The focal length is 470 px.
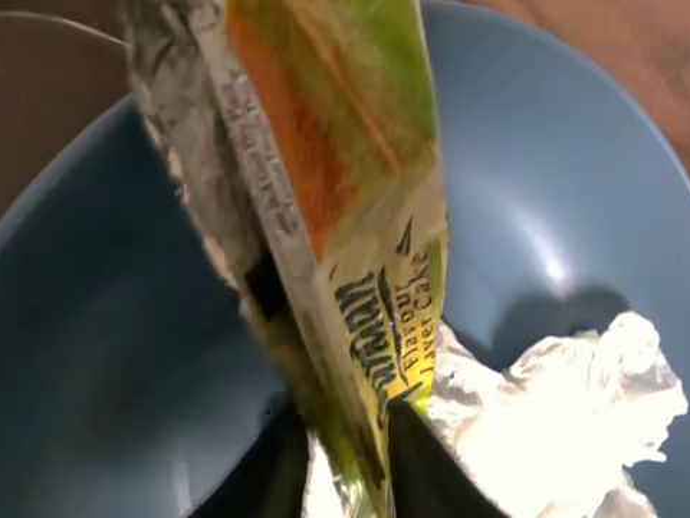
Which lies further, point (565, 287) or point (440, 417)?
point (565, 287)

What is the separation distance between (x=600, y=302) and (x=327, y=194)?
121 millimetres

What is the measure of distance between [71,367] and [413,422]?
0.208ft

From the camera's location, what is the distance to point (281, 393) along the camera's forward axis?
0.410ft

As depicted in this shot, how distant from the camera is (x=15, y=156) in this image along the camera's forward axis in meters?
0.101

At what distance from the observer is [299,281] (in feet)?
0.236

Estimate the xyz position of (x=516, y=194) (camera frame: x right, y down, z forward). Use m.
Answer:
(0.052, -0.019, 0.141)

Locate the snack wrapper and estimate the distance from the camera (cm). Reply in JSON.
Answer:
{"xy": [339, 171], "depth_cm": 7.0}

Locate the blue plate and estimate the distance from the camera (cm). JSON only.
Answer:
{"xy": [569, 202], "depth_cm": 14.0}

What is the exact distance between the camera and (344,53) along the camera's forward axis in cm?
6.5

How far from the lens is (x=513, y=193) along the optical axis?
14.1cm

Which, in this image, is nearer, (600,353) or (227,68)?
(227,68)

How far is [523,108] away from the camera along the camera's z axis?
11.9 cm

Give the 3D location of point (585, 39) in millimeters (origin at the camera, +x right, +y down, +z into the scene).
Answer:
(95, -86, 183)

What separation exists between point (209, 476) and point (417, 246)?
0.259ft

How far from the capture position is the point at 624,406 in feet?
0.441

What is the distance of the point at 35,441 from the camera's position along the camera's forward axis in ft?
0.268

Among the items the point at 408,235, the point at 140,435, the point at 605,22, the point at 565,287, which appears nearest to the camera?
the point at 408,235
